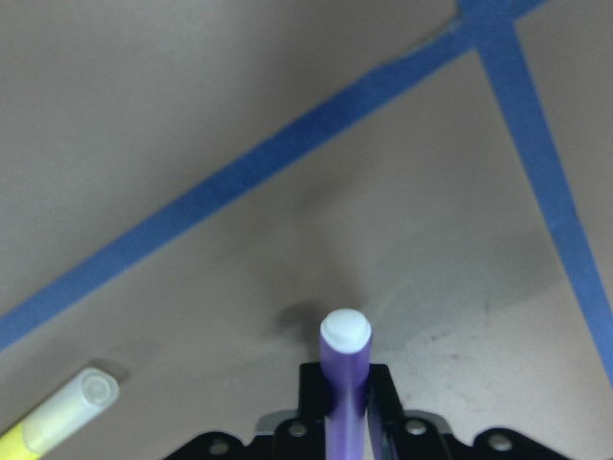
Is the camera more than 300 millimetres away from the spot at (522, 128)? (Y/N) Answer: N.
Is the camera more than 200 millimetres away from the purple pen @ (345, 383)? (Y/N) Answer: N.
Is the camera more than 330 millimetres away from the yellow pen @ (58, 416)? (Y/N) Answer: N.
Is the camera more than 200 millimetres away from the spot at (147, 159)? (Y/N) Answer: N.
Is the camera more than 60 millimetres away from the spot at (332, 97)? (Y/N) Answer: Y.
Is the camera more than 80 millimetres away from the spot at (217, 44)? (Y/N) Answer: Y.
